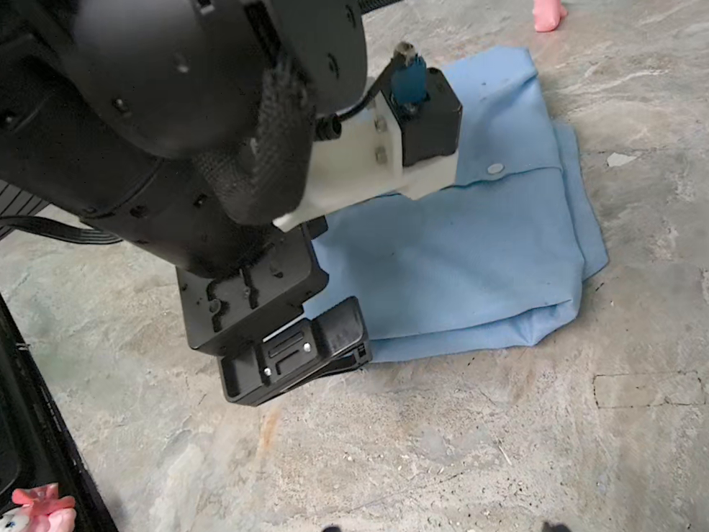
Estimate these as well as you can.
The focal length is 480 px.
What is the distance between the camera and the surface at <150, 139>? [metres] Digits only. 0.143
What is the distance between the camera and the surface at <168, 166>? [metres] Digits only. 0.176
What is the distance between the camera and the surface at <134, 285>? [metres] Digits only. 0.480
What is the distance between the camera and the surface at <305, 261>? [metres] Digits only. 0.209
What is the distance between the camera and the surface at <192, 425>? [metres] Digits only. 0.349
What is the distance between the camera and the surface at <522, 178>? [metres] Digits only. 0.325
